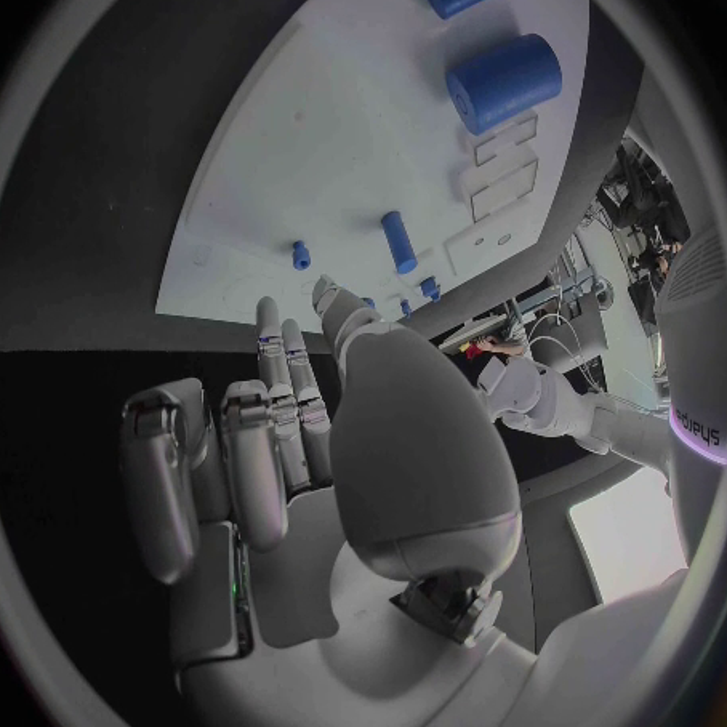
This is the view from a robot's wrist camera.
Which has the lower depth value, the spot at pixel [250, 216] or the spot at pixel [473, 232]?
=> The spot at pixel [250, 216].
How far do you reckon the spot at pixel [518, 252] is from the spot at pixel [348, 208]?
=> 33.3 cm.
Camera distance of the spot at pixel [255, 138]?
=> 6.9 cm.
